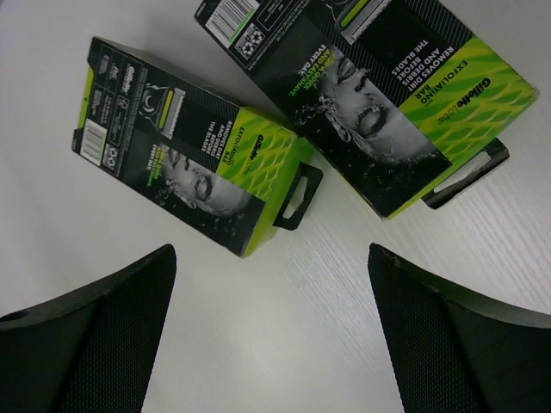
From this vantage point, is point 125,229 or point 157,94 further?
point 125,229

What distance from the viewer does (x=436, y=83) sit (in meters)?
0.17

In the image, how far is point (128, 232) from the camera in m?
0.35

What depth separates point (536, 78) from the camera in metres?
0.20

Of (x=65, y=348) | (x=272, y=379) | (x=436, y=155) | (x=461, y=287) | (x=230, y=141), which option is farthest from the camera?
(x=272, y=379)

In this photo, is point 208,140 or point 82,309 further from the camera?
point 208,140

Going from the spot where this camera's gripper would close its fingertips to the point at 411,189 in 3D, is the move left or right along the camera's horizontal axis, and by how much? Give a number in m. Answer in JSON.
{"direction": "right", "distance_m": 0.079}

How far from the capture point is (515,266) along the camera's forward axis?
22.4 cm

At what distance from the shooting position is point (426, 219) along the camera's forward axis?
240 mm

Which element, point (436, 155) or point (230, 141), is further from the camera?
point (230, 141)

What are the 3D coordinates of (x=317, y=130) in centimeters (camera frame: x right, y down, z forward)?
(2.6, -4.6, 20.1)

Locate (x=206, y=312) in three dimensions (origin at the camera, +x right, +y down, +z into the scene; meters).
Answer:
(-0.068, 0.105, 0.334)

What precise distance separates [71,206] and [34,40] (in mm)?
178

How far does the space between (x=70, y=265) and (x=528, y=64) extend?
0.47 metres

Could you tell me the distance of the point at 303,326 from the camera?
29.5 centimetres

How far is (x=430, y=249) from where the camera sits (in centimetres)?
24.3

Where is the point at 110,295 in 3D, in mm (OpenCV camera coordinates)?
(-45, 24, 92)

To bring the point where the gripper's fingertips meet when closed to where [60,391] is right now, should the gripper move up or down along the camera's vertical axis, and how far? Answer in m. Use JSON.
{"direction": "down", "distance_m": 0.018}

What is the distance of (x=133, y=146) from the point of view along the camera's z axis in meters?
0.26

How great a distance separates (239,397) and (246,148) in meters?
0.26

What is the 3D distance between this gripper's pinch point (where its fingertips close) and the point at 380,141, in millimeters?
94

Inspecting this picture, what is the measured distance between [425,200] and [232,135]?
0.13 metres

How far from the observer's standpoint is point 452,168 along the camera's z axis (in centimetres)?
18.0

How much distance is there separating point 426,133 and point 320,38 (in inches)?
3.15

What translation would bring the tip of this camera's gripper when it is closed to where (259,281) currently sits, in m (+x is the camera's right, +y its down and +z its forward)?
(-0.011, 0.046, 0.155)

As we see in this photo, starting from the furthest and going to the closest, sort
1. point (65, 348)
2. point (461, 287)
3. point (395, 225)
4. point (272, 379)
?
point (272, 379) > point (395, 225) > point (461, 287) > point (65, 348)

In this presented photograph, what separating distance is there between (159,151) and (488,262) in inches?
9.72
